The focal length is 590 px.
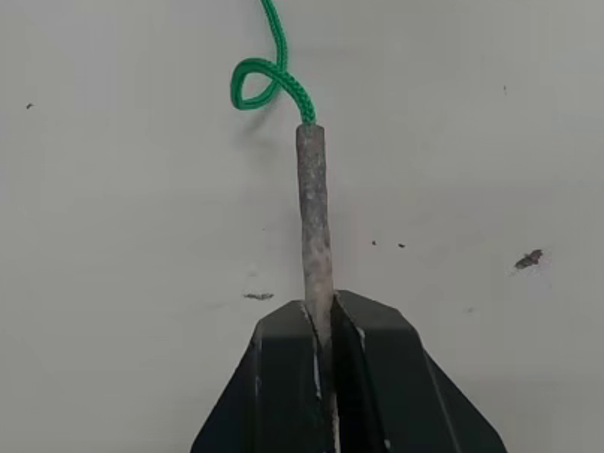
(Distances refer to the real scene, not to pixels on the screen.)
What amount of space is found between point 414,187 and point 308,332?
0.227 ft

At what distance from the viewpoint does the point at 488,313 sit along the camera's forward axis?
12.7 cm

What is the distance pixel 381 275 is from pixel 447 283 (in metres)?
0.014

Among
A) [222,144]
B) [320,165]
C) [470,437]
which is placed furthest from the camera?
[222,144]

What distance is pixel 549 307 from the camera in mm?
129

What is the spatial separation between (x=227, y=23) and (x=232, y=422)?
0.113m

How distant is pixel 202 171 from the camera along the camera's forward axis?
136 mm

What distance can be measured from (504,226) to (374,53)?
5.4 cm

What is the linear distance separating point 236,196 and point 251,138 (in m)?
0.015

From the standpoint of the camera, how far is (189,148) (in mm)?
138

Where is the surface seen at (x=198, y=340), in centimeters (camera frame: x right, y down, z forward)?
(-2.2, 2.4, 12.0)

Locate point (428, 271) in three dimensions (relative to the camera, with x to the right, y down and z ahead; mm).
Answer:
(27, 10, 130)

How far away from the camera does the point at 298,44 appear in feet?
0.494

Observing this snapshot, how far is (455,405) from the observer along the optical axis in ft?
0.226

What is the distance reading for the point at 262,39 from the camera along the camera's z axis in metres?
0.151

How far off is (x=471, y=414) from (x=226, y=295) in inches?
2.64

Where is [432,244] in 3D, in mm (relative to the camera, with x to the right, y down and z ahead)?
(29, 4, 132)

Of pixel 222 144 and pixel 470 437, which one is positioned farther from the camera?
pixel 222 144

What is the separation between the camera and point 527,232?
136 mm

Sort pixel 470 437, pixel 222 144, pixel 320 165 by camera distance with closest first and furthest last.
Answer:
pixel 470 437 < pixel 320 165 < pixel 222 144

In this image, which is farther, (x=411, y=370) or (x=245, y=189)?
(x=245, y=189)

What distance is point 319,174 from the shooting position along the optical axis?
0.117 meters
